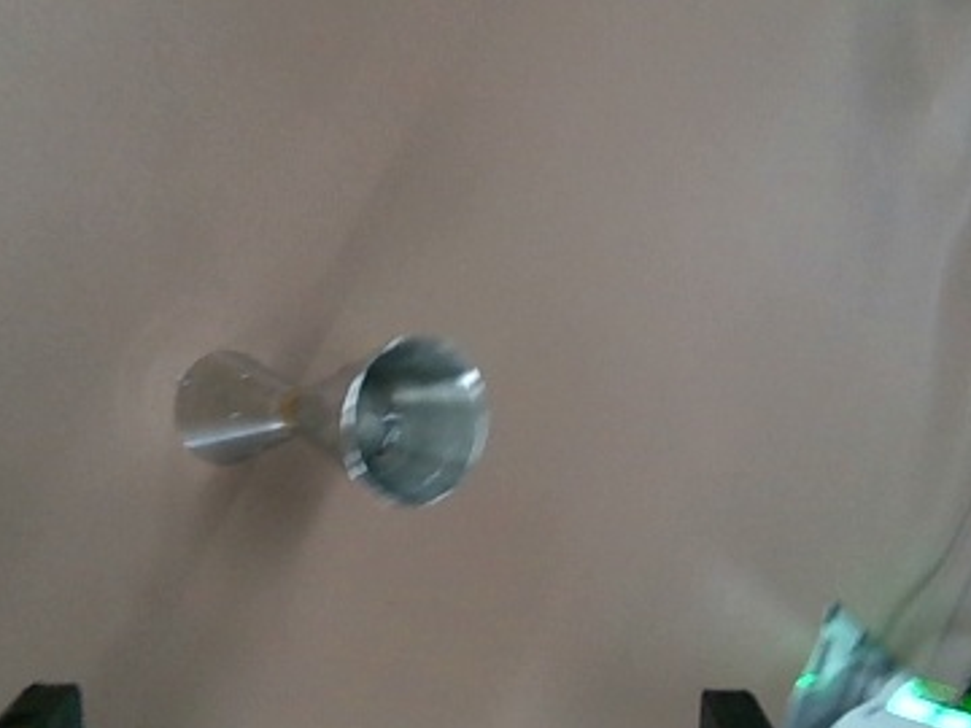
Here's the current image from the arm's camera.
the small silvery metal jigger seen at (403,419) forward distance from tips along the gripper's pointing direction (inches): 5
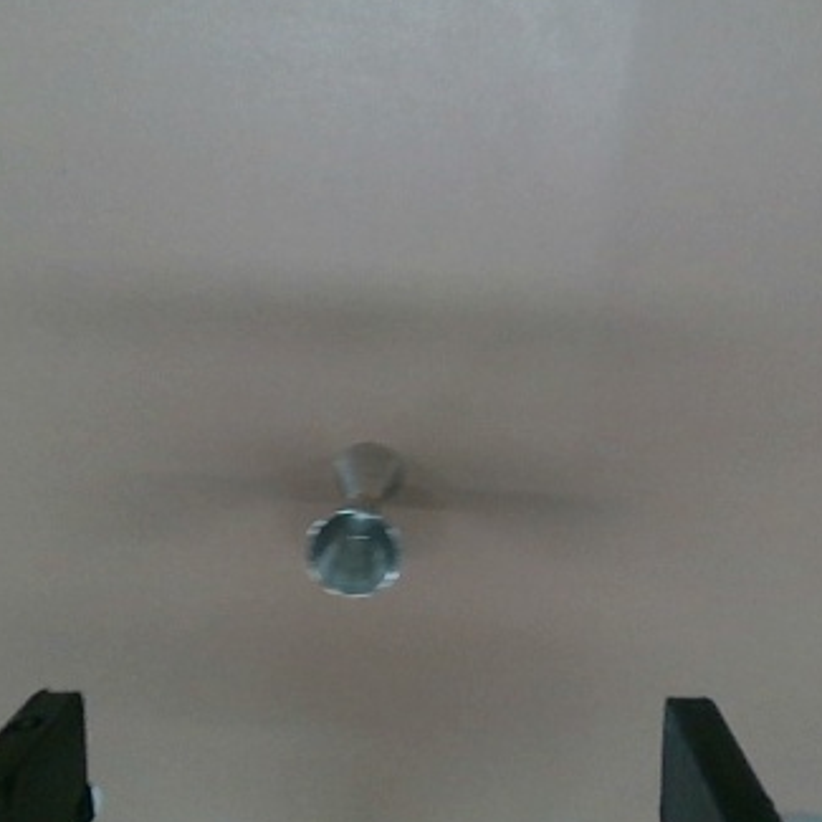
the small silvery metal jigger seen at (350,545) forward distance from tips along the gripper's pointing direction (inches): 13
